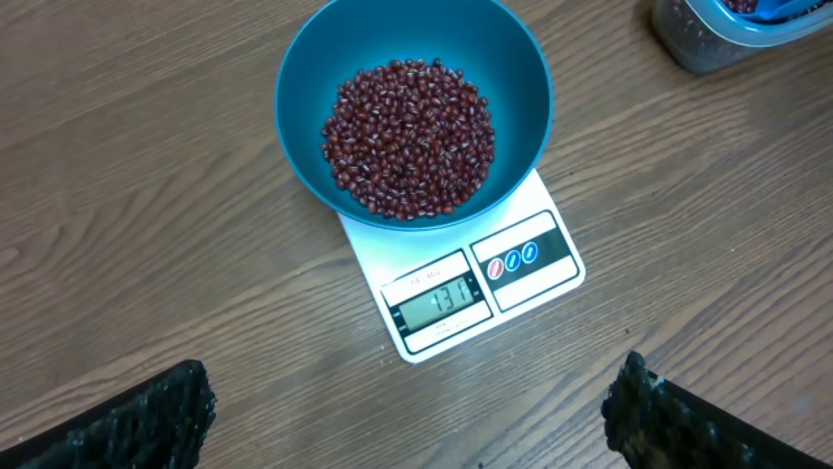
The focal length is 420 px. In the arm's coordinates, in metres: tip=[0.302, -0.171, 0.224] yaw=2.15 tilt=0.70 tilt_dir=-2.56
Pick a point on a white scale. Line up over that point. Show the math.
White scale: at (522, 293)
Spot straight below the gripper: (416, 355)
Gap right in the image ≈ 0.079 m
Gap up in the image ≈ 0.044 m
Image right, in the arm's axes = (cos(yaw), sin(yaw)) = (cos(2.15), sin(2.15)) = (-0.547, 0.837)
Image up, in the arm's axes = (-sin(yaw), cos(yaw)) = (-0.837, -0.547)
Move = gap right * image right + gap up * image up = 0.079 * (-0.547, 0.837) + 0.044 * (-0.837, -0.547) = (-0.080, 0.042) m
Target = tip + move = (0.302, -0.171) + (-0.080, 0.042) = (0.222, -0.129) m
Distance to move = sqrt((-0.080)^2 + 0.042^2) = 0.090 m
Lined up before moving (within 0.02 m)? 0.090 >= 0.02, so no
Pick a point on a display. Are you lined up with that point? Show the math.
Display: at (440, 302)
Spot straight below the gripper: (416, 355)
Gap right in the image ≈ 0.017 m
Gap up in the image ≈ 0.038 m
Image right, in the arm's axes = (cos(yaw), sin(yaw)) = (cos(2.15), sin(2.15)) = (-0.547, 0.837)
Image up, in the arm's axes = (-sin(yaw), cos(yaw)) = (-0.837, -0.547)
Move = gap right * image right + gap up * image up = 0.017 * (-0.547, 0.837) + 0.038 * (-0.837, -0.547) = (-0.041, -0.007) m
Target = tip + move = (0.302, -0.171) + (-0.041, -0.007) = (0.261, -0.178) m
Distance to move = sqrt((-0.041)^2 + (-0.007)^2) = 0.042 m
Lined up (within 0.02 m)? 0.042 >= 0.02, so no
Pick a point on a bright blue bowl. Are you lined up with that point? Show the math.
Bright blue bowl: at (513, 78)
Spot straight below the gripper: (416, 355)
Gap right in the image ≈ 0.065 m
Gap up in the image ≈ 0.183 m
Image right, in the arm's axes = (cos(yaw), sin(yaw)) = (cos(2.15), sin(2.15)) = (-0.547, 0.837)
Image up, in the arm's axes = (-sin(yaw), cos(yaw)) = (-0.837, -0.547)
Move = gap right * image right + gap up * image up = 0.065 * (-0.547, 0.837) + 0.183 * (-0.837, -0.547) = (-0.189, -0.046) m
Target = tip + move = (0.302, -0.171) + (-0.189, -0.046) = (0.113, -0.217) m
Distance to move = sqrt((-0.189)^2 + (-0.046)^2) = 0.195 m
Lined up (within 0.02 m)? 0.195 >= 0.02, so no
